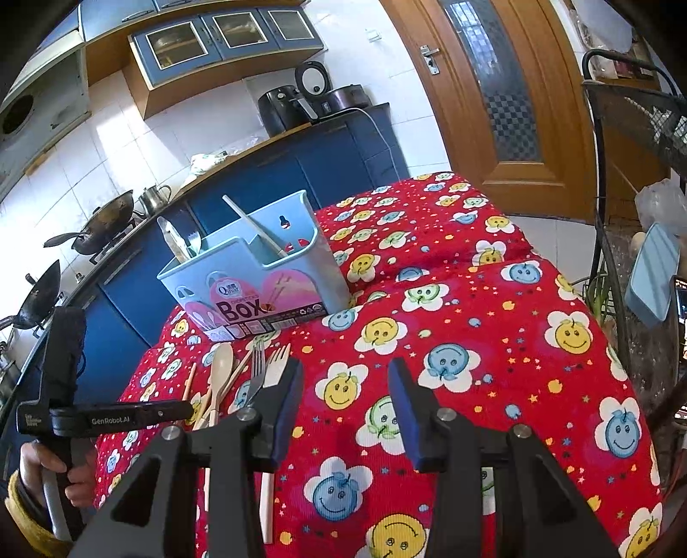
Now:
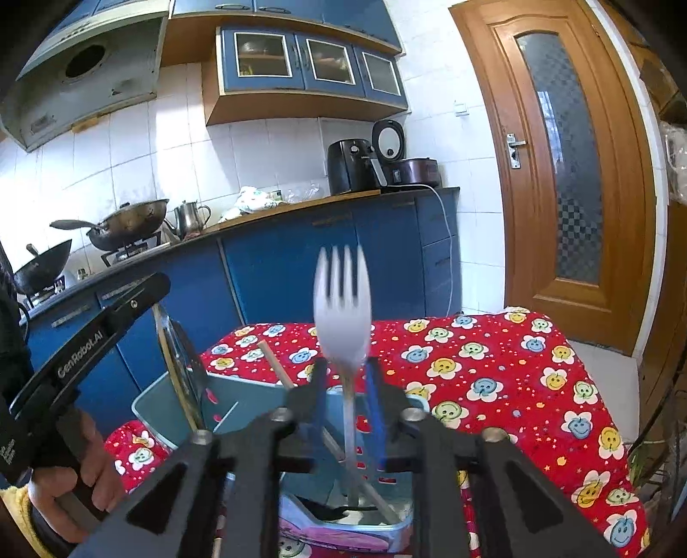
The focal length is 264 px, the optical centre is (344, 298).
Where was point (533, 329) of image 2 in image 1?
[437, 179]
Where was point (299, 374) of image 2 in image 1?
hidden
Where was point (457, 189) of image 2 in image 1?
[387, 104]
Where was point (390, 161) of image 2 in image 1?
[317, 96]
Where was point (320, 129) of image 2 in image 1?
[246, 88]
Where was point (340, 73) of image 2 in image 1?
[251, 36]
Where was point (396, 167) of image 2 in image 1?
[324, 100]
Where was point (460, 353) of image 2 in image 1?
[375, 205]
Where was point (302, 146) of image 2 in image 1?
[234, 107]
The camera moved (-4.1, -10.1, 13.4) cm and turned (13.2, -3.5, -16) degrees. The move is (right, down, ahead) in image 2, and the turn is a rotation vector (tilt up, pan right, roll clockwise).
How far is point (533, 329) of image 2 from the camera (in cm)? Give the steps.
Same point in image 1: (437, 179)
Lens distortion: too large to triangulate
Depth by eye ≈ 30.6 cm
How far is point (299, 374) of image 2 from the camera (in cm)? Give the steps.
Same point in image 1: hidden, so can't triangulate
Depth by eye ≈ 32.8 cm
